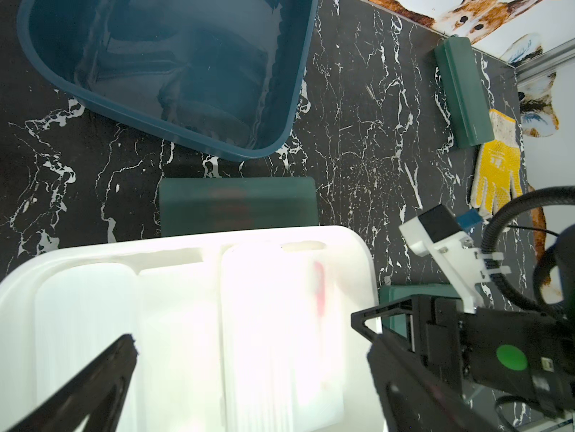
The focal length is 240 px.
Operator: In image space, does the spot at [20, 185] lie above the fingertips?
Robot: Yes
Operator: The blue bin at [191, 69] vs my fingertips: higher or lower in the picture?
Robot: Higher
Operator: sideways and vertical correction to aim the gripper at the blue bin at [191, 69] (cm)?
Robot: Left: 8.0 cm; up: 9.8 cm
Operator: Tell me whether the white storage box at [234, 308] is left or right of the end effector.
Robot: Left
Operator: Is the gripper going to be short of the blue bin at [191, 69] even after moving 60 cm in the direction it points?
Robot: No
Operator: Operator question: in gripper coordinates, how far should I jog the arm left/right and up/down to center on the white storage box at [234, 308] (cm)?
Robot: Left: 2.2 cm; down: 12.2 cm
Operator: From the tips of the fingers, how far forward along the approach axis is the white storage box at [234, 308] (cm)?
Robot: 12.9 cm
